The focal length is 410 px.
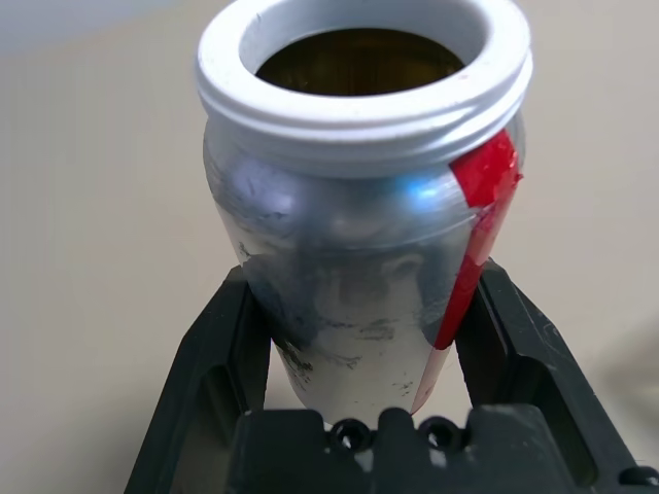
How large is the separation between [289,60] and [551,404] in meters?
0.078

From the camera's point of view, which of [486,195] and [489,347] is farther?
[489,347]

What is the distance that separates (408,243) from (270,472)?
0.037m

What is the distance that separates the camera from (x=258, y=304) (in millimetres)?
94

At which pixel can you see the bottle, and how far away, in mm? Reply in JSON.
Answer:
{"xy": [335, 232], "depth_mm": 58}

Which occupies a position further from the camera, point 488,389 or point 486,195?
point 488,389

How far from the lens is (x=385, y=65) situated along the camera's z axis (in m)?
0.079

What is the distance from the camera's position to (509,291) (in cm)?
8.9

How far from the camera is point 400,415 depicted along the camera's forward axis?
0.062 metres

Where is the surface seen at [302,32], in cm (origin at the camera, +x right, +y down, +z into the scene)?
(-0.6, -3.9, 7.3)

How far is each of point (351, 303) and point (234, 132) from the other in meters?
0.034

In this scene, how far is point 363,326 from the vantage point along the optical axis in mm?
76

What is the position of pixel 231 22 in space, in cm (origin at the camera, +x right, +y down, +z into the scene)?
(-1.7, -3.6, 6.4)

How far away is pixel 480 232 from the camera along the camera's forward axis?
0.211 ft

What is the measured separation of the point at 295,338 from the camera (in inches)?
3.47

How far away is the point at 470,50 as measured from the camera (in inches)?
2.61
